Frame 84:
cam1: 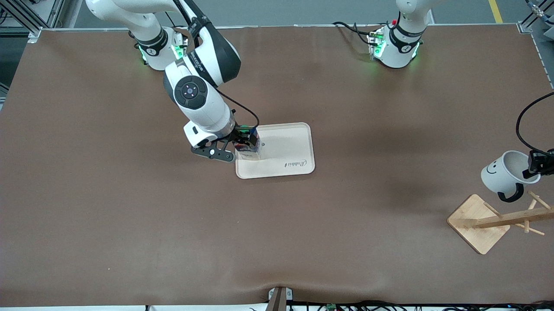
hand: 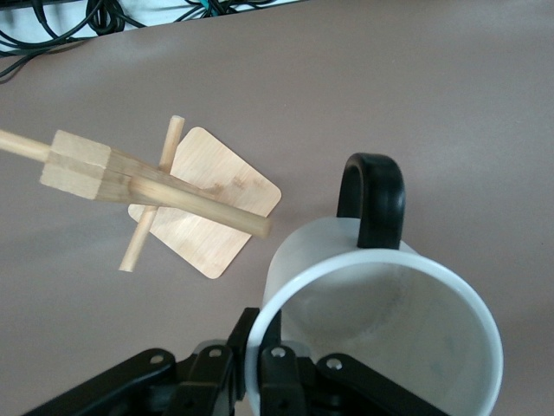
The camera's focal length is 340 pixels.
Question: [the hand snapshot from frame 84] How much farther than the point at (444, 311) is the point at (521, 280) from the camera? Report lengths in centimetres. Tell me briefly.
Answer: Approximately 35.6 cm.

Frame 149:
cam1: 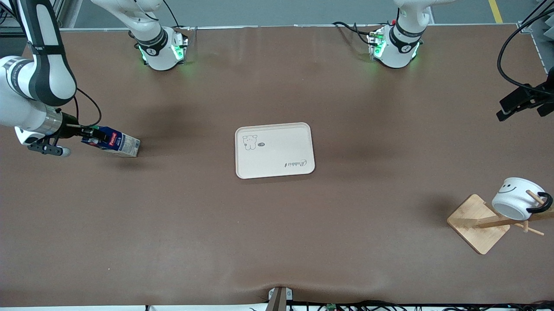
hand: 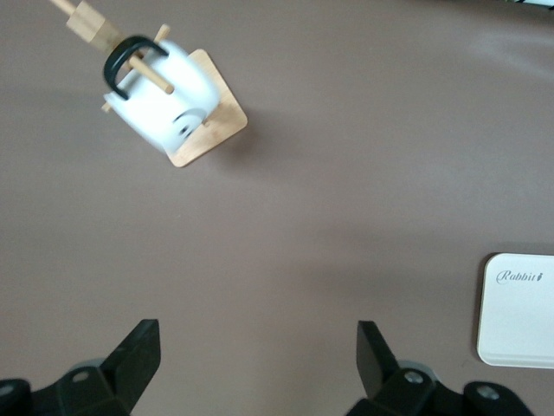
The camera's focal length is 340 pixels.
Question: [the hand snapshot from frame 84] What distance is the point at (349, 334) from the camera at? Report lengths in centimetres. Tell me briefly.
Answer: Somewhere near 19.6 cm.

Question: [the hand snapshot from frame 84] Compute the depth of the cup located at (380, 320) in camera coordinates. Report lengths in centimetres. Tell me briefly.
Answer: 19.1 cm.

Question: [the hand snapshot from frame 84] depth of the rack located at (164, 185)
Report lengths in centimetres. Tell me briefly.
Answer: Depth: 17.7 cm.

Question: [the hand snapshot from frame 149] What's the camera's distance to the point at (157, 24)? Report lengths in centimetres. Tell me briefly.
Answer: Somewhere near 60.6 cm.

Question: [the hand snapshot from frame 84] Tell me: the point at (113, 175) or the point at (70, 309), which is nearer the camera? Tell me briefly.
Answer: The point at (113, 175) is in front.

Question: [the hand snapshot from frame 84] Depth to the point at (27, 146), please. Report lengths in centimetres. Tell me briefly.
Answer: It's roughly 16.8 cm from the lens.

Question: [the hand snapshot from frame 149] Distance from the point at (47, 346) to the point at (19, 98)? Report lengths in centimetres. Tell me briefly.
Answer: ~47.7 cm

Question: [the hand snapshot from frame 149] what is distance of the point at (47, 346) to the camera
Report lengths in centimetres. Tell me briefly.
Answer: The camera is 65.4 cm from the point at (47, 346).

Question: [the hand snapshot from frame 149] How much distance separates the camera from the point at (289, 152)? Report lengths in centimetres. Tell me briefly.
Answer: Maybe 62.3 cm.

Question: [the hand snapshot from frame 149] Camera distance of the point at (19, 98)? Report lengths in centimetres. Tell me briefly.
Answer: The depth is 61.8 cm.

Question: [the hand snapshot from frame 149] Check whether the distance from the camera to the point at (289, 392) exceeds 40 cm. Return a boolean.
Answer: true

